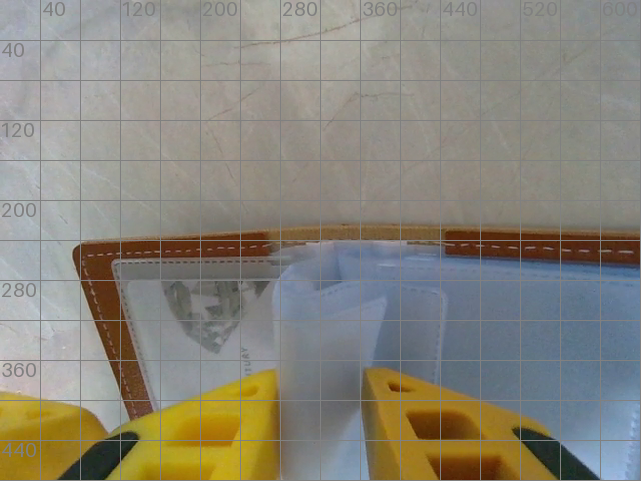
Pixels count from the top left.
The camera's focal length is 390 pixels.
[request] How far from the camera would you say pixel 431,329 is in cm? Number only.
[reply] 9.3
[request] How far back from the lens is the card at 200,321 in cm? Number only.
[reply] 11.6
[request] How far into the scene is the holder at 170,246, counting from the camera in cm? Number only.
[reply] 11.0
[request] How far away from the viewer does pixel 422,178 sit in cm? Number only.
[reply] 8.6
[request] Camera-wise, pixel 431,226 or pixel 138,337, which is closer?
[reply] pixel 431,226
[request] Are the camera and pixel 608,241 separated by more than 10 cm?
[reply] nope
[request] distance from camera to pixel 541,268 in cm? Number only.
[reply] 8.0
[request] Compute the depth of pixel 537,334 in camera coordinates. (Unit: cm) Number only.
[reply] 8.5
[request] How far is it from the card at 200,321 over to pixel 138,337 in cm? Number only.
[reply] 2.6
